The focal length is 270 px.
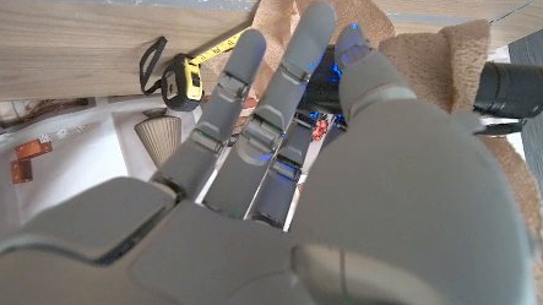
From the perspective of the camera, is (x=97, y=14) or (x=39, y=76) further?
(x=39, y=76)

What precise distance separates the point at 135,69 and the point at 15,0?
16.2 centimetres

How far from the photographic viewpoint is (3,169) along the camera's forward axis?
0.44m

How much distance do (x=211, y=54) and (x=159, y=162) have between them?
226mm

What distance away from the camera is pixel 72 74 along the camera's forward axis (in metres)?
0.39

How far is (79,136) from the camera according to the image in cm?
46.5

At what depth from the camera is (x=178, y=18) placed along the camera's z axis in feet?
1.03

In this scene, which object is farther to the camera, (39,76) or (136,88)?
(136,88)

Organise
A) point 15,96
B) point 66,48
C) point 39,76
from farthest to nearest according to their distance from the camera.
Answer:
point 15,96 → point 39,76 → point 66,48

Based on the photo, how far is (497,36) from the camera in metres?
0.56

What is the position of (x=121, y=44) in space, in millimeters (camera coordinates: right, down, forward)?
(-181, -121, 344)

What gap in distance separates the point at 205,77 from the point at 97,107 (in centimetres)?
18.8

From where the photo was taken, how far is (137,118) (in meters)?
0.49

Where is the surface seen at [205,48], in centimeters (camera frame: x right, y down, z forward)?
(-9.0, -13.3, 38.4)

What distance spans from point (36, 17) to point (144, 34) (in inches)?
3.74

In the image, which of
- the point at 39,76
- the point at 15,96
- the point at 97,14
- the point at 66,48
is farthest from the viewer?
the point at 15,96

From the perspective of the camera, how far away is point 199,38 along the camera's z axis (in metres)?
0.36

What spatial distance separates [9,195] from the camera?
0.43 meters

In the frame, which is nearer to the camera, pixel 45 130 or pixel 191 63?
pixel 191 63

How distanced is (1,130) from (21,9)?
0.955 feet

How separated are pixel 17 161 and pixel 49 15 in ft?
0.92

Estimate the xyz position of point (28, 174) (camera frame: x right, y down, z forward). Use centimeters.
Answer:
(-37.5, 3.2, 44.2)

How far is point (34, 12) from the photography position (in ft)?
0.88
